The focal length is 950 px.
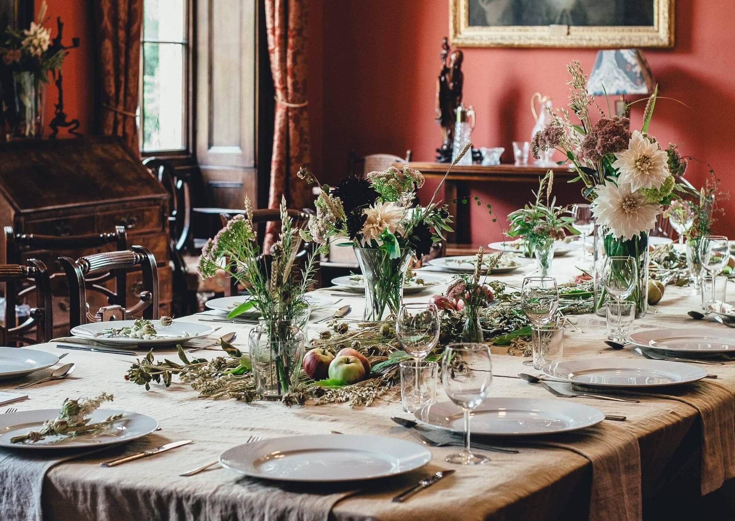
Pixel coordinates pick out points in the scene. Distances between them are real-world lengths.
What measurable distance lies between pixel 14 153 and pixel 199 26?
226 centimetres

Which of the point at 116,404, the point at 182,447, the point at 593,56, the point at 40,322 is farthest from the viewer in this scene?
the point at 593,56

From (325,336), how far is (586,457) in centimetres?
80

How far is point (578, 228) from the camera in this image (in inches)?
131

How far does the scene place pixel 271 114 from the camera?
6516 mm

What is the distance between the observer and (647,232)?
234cm

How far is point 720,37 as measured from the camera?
5.79 meters

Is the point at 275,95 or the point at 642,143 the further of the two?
the point at 275,95

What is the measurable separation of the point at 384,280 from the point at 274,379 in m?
0.53

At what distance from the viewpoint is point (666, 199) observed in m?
2.24

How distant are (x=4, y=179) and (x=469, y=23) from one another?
341 cm

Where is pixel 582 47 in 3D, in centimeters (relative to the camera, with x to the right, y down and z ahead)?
(139, -138, 612)

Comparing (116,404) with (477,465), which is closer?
(477,465)

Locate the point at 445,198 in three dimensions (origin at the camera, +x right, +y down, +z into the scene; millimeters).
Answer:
(532, -420, 6441)

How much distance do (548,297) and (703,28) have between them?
4.50 meters

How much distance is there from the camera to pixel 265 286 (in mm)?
1620

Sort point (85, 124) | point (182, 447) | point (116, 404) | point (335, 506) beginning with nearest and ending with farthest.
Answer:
point (335, 506), point (182, 447), point (116, 404), point (85, 124)

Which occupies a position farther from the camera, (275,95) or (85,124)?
(275,95)

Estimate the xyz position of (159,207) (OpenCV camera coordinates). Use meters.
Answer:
(-1.05, -0.26, 4.78)

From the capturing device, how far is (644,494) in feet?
5.11

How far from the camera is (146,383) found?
165 cm

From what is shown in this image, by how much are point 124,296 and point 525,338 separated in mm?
1281

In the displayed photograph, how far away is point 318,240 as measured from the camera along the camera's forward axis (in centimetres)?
206
